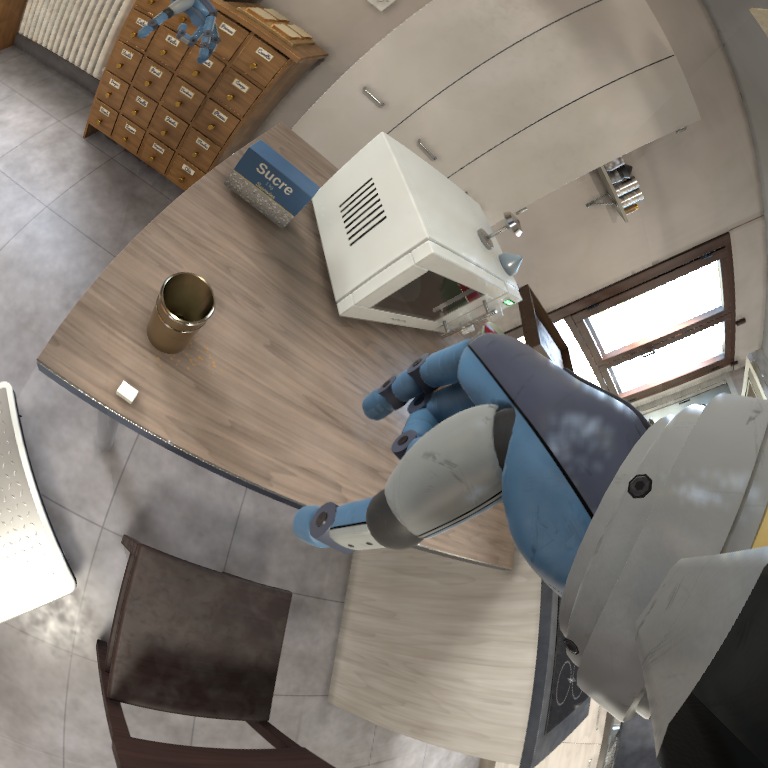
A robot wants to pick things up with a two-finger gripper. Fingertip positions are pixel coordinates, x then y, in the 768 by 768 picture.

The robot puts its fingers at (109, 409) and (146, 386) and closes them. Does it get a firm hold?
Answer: Yes

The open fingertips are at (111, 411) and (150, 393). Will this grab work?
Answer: No

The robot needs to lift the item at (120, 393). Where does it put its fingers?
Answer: [[119, 405], [134, 382]]

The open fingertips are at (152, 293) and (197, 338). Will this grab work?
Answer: Yes

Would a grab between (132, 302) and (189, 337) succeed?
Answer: No

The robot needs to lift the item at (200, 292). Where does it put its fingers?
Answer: [[154, 292], [209, 325]]

